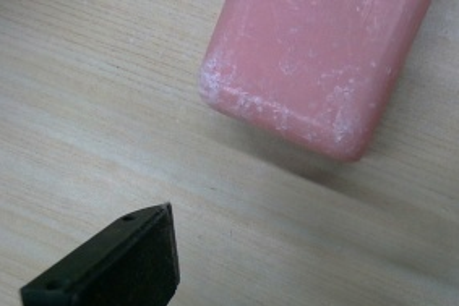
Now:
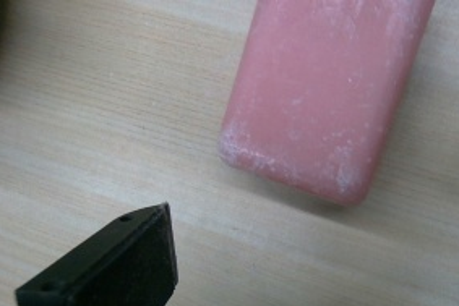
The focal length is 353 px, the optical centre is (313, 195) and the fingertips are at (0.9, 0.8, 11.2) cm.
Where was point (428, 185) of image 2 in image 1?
[433, 152]
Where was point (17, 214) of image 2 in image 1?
out of view
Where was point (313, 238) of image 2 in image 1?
[300, 204]
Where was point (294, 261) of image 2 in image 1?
[276, 229]
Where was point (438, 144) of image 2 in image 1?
[448, 108]
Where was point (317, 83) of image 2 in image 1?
[319, 10]
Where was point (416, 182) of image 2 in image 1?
[419, 148]
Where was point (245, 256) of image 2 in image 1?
[222, 220]
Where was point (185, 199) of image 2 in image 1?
[158, 152]
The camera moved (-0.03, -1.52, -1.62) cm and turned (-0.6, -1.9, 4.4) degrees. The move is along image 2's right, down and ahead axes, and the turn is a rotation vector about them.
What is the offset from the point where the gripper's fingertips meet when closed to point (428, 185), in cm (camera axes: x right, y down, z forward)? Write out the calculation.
Match in image 1: (433, 152)
Lens distortion: small
With the camera's turn undone = (433, 152) rotated by (0.6, 1.9, -4.4) degrees = (443, 138)
Disparity in y = 138 − 185 = -47 px
Pixels from centre = 138 − 195 = -57 px
Depth = (focal length × move down − pixels from centre × move ahead) ÷ disparity = (353 × (-1.52) − (-57) × (-1.62)) ÷ (-47) = (-536.56 − 92.34) ÷ (-47) = -628.9 ÷ (-47) = 13.4 cm
Right of the camera = (x − centre x) × depth ÷ focal length = (428 − 313) × 13.4 ÷ 353 = 4.4 cm
Down from the camera = (y − centre y) × depth ÷ focal length = (185 − 195) × 13.4 ÷ 353 = -0.4 cm
From the fingertips = (right, down, depth) − fingertips = (4.4, -0.4, 13.4) − (0.9, 0.8, 11.2) = (3.5, -1.2, 2.2) cm
Between the fingers? no
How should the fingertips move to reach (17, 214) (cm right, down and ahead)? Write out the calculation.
Match in image 1: out of view, so can't triangulate
Depth ≈ 16.4 cm
Right of the camera = (x − centre x) × depth ÷ focal length = (17 − 313) × 16.4 ÷ 353 = -13.8 cm
Down from the camera = (y − centre y) × depth ÷ focal length = (214 − 195) × 16.4 ÷ 353 = 0.9 cm
From the fingertips = (right, down, depth) − fingertips = (-13.8, 0.9, 16.4) − (0.9, 0.8, 11.2) = (-14.7, 0.1, 5.2) cm
Between the fingers? no
